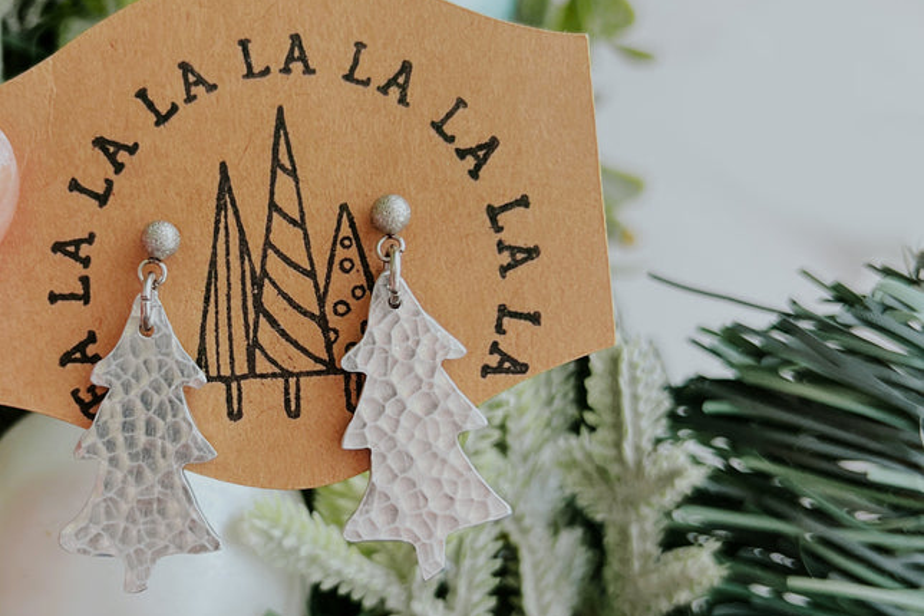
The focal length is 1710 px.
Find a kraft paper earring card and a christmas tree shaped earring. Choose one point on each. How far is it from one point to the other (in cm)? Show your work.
Kraft paper earring card: at (294, 203), depth ≈ 21.1 cm
Christmas tree shaped earring: at (411, 417), depth ≈ 20.8 cm
Gap in the image plane ≈ 3.0 cm
Depth gap = 21.1 − 20.8 = 0.3 cm
Straight-line distance = √(gap in the image plane² + depth gap²) = √(3.0² + 0.3²) = 3.0 cm
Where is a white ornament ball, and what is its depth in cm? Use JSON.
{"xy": [89, 610], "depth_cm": 23.8}
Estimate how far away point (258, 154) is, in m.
0.211
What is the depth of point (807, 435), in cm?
23.6
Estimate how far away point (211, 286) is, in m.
0.212
